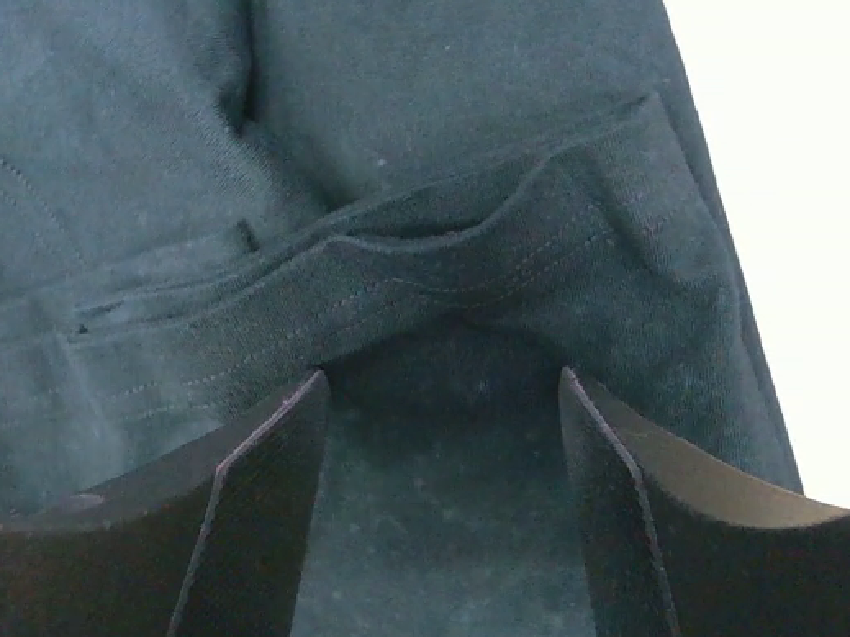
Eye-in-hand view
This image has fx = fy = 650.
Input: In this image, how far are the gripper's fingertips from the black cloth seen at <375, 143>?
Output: The fingertips are 0.056 metres from the black cloth seen at <375, 143>.
